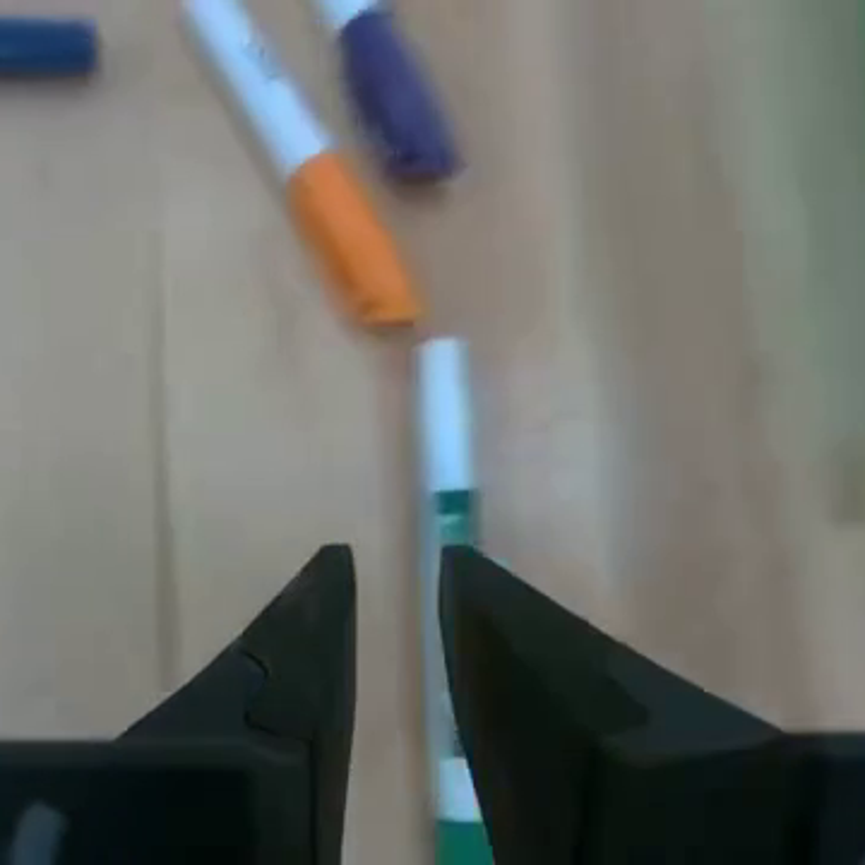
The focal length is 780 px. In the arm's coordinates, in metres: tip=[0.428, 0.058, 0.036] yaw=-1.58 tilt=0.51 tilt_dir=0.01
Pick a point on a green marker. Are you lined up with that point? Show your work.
Green marker: pixel (450, 525)
Going straight down, the gripper lands at: (375, 564)
Offset right in the image ≈ 0.014 m
Offset up in the image ≈ 0.007 m
Image right, in the arm's axes = (cos(yaw), sin(yaw)) = (cos(-1.58), sin(-1.58)) = (-0.009, -1.000)
Image up, in the arm's axes = (-sin(yaw), cos(yaw)) = (1.000, -0.009)
Move = offset right · image right + offset up · image up = 0.014 · (-0.009, -1.000) + 0.007 · (1.000, -0.009) = (0.007, -0.014) m
Target = tip + move = (0.428, 0.058) + (0.007, -0.014) = (0.435, 0.044) m
Distance to move = √(0.007² + (-0.014)²) = 0.016 m
Lined up (within 0.02 m)? 0.016 < 0.02, so yes
